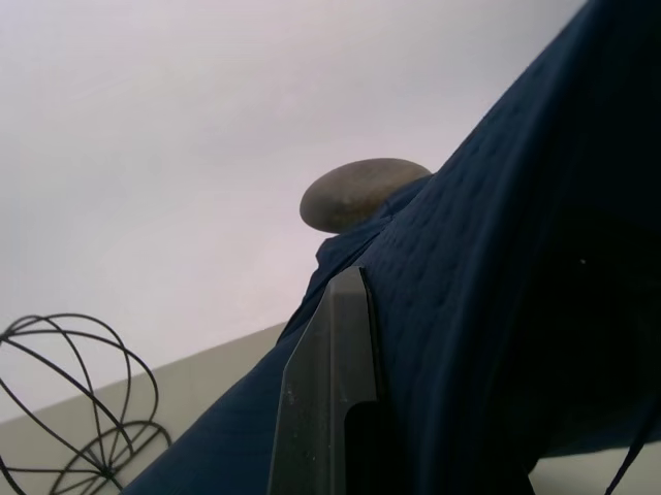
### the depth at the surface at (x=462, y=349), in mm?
I'd say 69 millimetres.

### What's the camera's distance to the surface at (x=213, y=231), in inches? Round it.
Around 20 inches.

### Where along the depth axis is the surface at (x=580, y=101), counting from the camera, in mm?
I'd say 66 millimetres.

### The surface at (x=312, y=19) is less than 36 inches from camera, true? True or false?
true

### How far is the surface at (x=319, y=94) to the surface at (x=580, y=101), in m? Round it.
Somewhere around 0.45 metres.

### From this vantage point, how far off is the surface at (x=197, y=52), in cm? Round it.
The depth is 43 centimetres.

